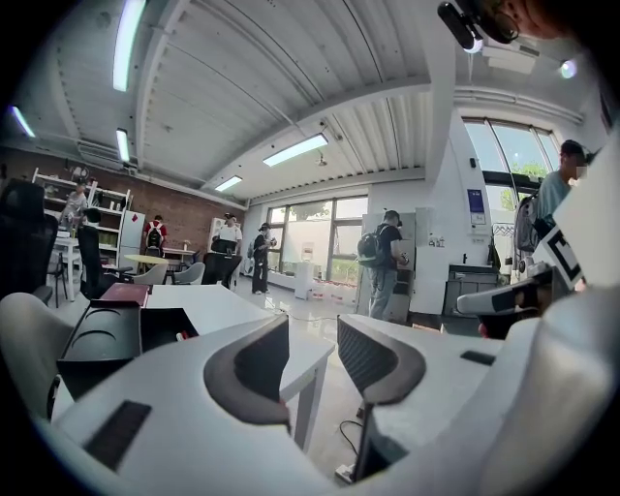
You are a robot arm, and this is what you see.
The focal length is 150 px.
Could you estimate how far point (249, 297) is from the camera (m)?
roughly 2.65 metres
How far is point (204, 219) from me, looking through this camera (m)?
roughly 3.88 metres
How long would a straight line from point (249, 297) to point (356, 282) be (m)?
roughly 2.28 metres
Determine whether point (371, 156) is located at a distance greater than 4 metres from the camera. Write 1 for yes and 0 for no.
0
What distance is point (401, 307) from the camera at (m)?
roughly 1.98 metres
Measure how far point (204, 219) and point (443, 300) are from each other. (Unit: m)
roughly 5.88 metres
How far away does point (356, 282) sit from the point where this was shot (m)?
roughly 3.14 metres
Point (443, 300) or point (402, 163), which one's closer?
point (443, 300)
